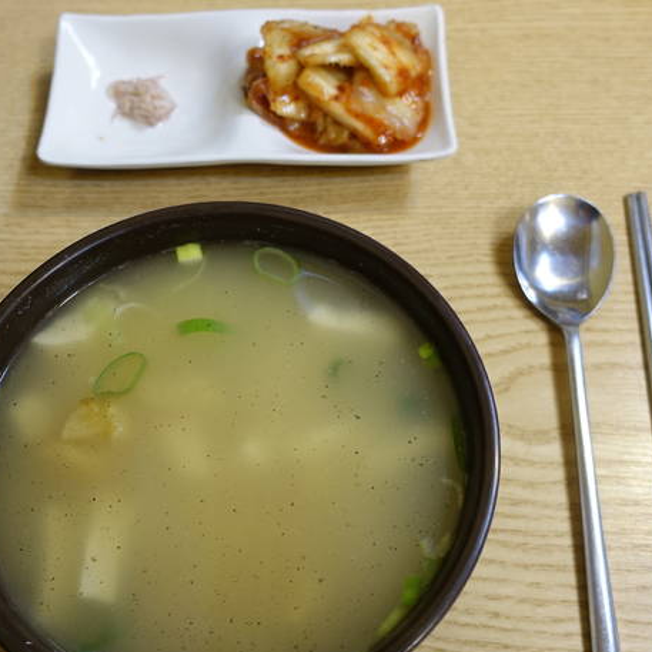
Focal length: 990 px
Roughly how far is the spoon bowl at 564,257 from the white rectangular plate at 201,92 in the actual scene? A rough figure will do.
17 cm
Tell me the distance from the camera to the cloudy white broth at 218,474. A rough figure will do.
32 cm
Give me the range from the camera to pixel 637,203. A rough figure will do.
38 cm
